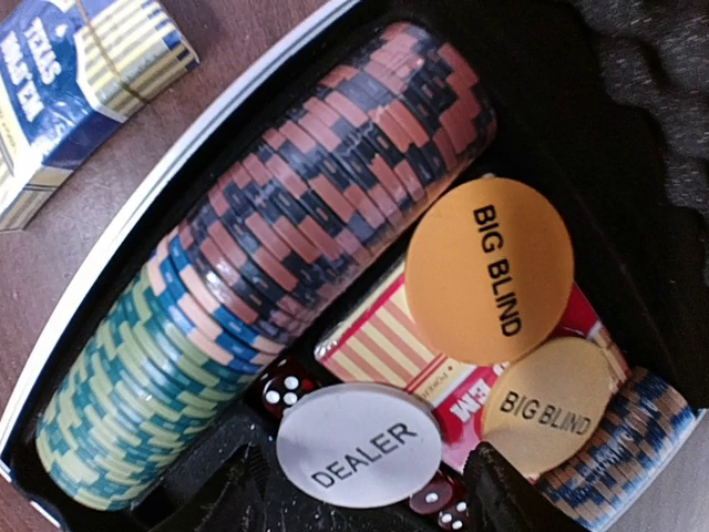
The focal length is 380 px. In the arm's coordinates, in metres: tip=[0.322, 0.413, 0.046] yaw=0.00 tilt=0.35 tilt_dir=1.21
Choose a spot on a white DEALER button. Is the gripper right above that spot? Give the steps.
White DEALER button: at (358, 446)
Where the gripper would land: (364, 460)
Offset right in the picture ~ -0.002 m
Offset up in the picture ~ 0.005 m
Picture right, in the arm's axes = (cos(yaw), sin(yaw)) = (cos(0.00), sin(0.00)) = (1.000, 0.000)
Picture up, in the arm's axes = (-sin(yaw), cos(yaw)) = (0.000, 1.000)
Move = offset right * picture right + offset up * picture up = -0.002 * (1.000, 0.000) + 0.005 * (0.000, 1.000) = (-0.002, 0.005) m
Target = tip + move = (0.322, 0.413) + (-0.002, 0.005) = (0.320, 0.418) m
Length of the move = sqrt((-0.002)**2 + 0.005**2) = 0.005 m
Lined up (within 0.02 m)? 0.005 < 0.02, so yes
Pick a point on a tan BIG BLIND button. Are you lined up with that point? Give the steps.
Tan BIG BLIND button: at (491, 254)
Where the gripper would land: (364, 460)
Offset right in the picture ~ 0.031 m
Offset up in the picture ~ 0.056 m
Picture right, in the arm's axes = (cos(yaw), sin(yaw)) = (cos(0.00), sin(0.00)) = (1.000, 0.000)
Picture up, in the arm's axes = (-sin(yaw), cos(yaw)) = (0.000, 1.000)
Move = offset right * picture right + offset up * picture up = 0.031 * (1.000, 0.000) + 0.056 * (0.000, 1.000) = (0.031, 0.056) m
Target = tip + move = (0.322, 0.413) + (0.031, 0.056) = (0.353, 0.469) m
Length of the move = sqrt(0.031**2 + 0.056**2) = 0.064 m
Lined up (within 0.02 m)? 0.064 >= 0.02, so no
